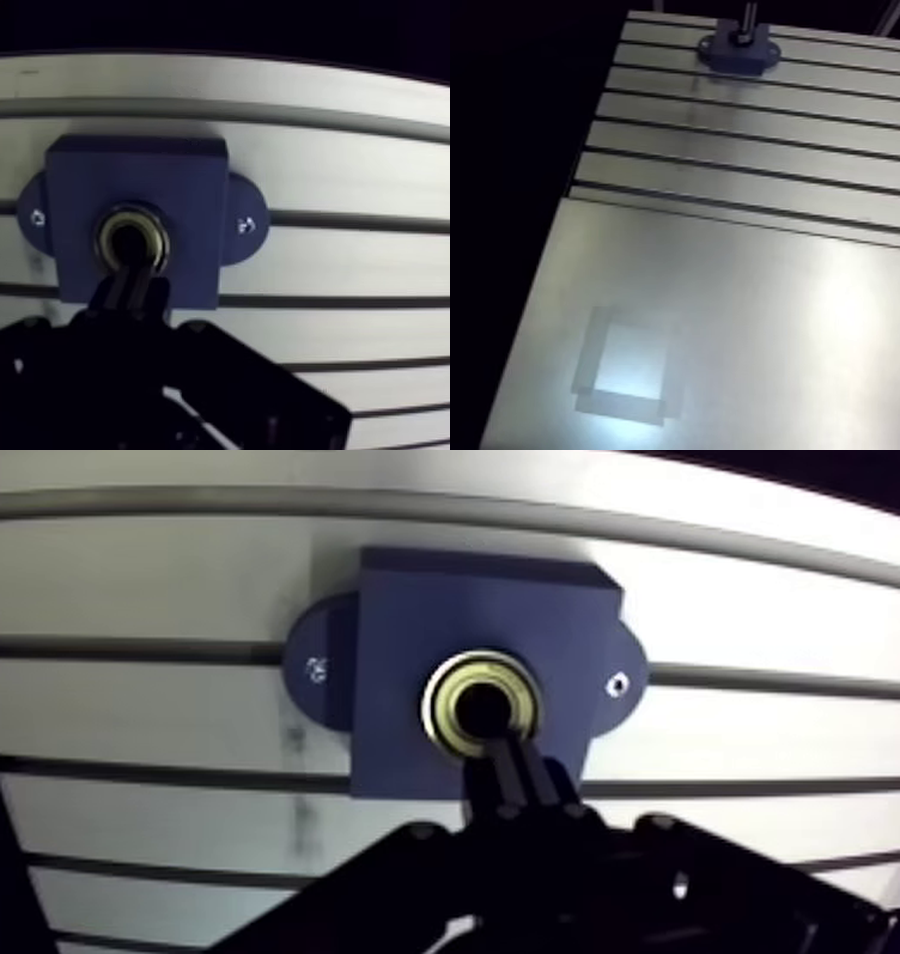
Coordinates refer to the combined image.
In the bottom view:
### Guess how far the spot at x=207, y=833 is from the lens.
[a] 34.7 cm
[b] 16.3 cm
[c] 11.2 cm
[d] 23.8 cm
[d] 23.8 cm

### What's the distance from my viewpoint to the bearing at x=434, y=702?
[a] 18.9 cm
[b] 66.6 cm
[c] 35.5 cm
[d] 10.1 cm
[a] 18.9 cm

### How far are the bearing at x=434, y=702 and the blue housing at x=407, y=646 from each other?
1.8 cm

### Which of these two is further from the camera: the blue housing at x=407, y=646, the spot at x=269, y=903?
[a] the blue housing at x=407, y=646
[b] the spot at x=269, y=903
[b] the spot at x=269, y=903

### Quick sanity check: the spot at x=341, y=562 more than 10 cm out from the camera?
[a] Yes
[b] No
[a] Yes

